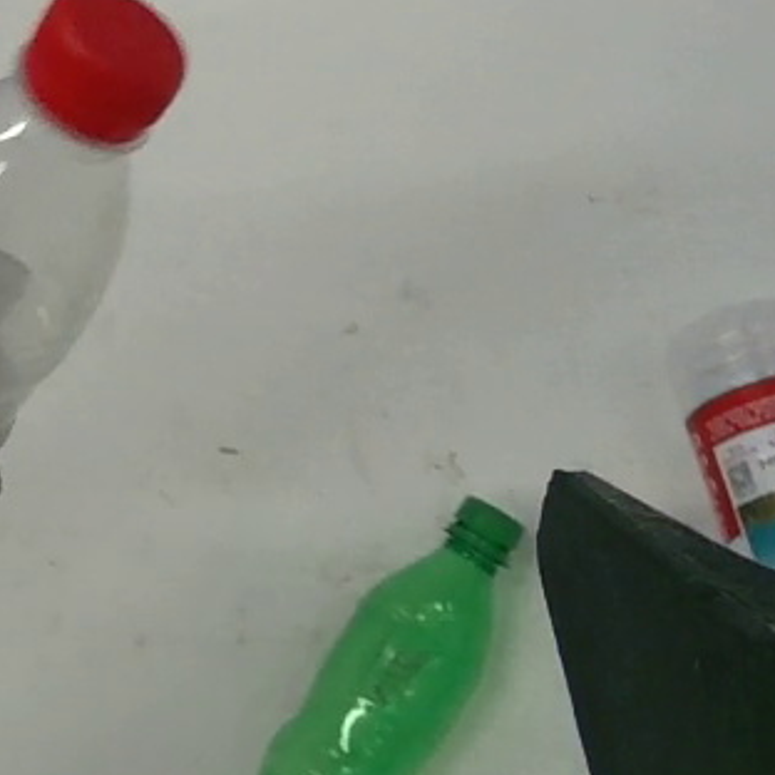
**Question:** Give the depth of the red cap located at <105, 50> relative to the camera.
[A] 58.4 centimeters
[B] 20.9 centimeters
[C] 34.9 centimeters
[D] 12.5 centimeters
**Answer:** [B] 20.9 centimeters

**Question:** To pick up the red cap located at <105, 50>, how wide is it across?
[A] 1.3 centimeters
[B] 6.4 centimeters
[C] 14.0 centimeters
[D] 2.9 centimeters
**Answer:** [D] 2.9 centimeters

